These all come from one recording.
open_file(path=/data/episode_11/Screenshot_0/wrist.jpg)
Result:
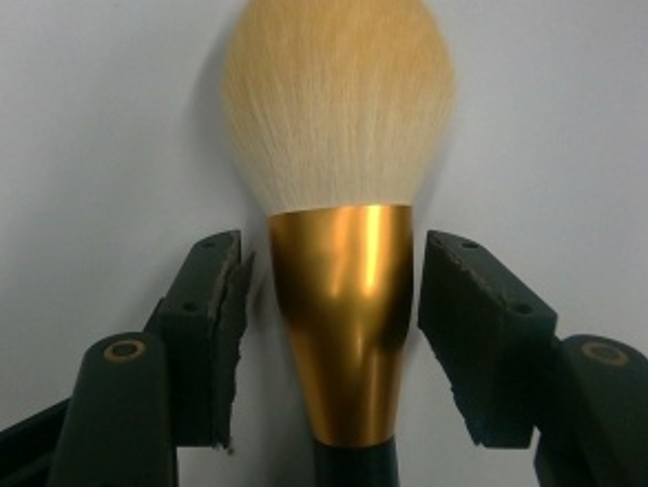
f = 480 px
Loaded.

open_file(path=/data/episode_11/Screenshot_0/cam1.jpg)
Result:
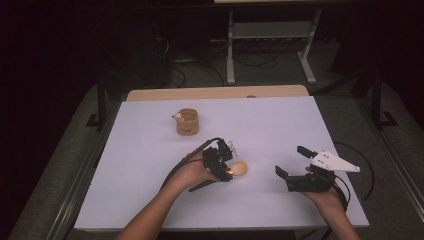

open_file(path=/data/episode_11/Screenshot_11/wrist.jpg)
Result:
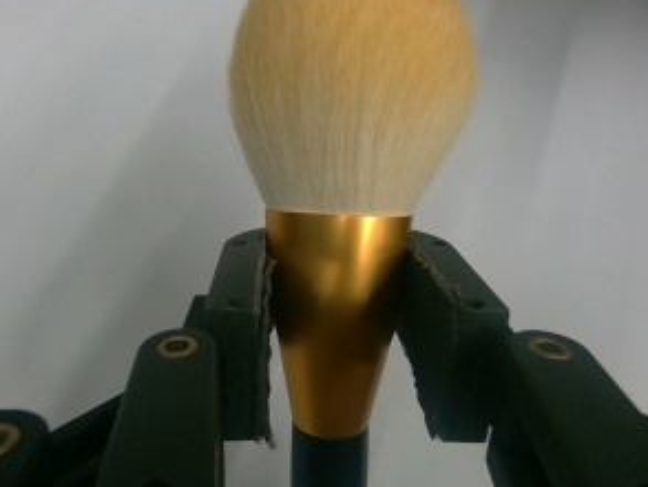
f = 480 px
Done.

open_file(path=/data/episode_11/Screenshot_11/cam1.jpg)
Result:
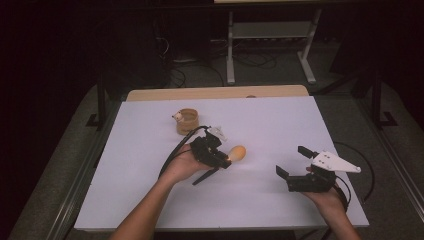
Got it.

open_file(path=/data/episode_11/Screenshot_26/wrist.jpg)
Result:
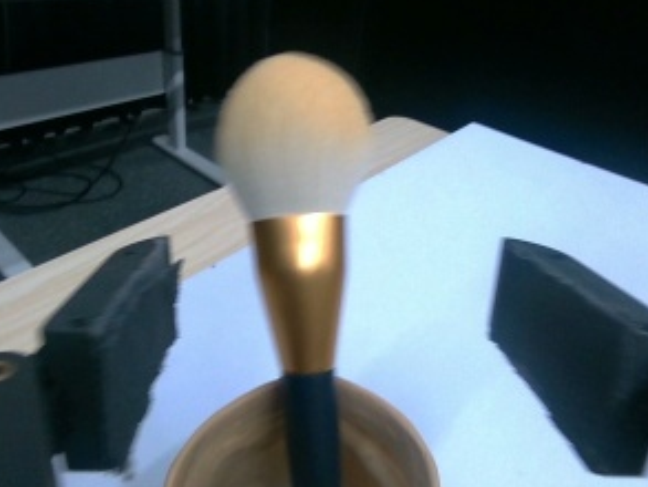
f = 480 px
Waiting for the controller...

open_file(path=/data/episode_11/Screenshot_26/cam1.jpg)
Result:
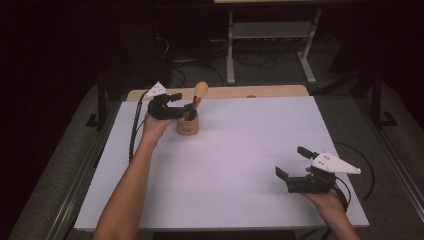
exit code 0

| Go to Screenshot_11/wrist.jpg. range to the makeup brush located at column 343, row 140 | 7.3 cm |
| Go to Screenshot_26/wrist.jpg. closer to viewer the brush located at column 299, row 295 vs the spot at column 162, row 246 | the spot at column 162, row 246 |
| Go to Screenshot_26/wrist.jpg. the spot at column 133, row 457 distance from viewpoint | 20.6 cm |
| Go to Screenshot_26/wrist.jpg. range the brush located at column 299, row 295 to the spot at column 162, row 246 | 5.2 cm |
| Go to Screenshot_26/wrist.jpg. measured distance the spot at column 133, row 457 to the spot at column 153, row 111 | 215.9 cm |
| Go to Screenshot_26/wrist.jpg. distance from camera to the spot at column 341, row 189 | 14.3 cm |
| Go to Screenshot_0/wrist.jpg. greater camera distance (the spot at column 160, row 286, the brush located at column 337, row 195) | the spot at column 160, row 286 |
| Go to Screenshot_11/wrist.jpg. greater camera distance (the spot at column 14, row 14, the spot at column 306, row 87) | the spot at column 14, row 14 |
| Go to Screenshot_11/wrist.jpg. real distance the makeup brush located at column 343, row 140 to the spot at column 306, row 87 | 1.0 cm |
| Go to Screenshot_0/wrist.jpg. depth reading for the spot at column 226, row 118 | 9.6 cm |
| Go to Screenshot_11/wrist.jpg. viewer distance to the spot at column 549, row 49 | 23.0 cm |
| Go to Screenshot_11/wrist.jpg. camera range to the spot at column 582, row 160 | 21.3 cm |
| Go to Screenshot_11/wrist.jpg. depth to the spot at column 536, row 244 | 19.6 cm |
